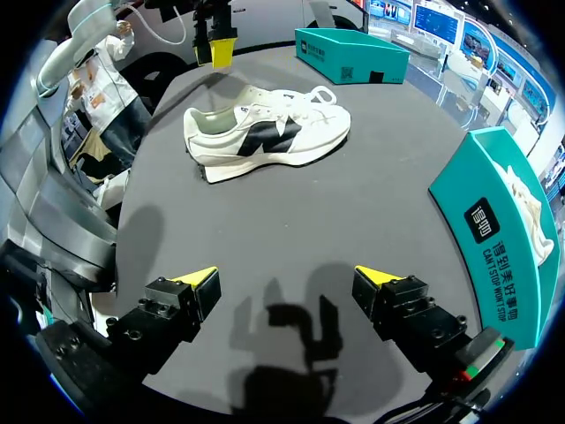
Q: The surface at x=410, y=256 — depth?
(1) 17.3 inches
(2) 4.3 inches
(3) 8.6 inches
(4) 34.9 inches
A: (3) 8.6 inches
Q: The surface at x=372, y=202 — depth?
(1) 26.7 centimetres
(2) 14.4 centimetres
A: (1) 26.7 centimetres
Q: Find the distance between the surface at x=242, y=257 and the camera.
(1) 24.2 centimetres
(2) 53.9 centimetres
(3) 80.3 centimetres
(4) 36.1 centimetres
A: (1) 24.2 centimetres
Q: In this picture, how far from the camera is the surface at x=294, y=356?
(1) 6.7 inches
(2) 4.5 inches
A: (1) 6.7 inches
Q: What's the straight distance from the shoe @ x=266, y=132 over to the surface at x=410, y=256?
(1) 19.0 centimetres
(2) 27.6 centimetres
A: (2) 27.6 centimetres
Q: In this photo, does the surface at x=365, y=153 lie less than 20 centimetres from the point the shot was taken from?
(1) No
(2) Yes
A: (1) No
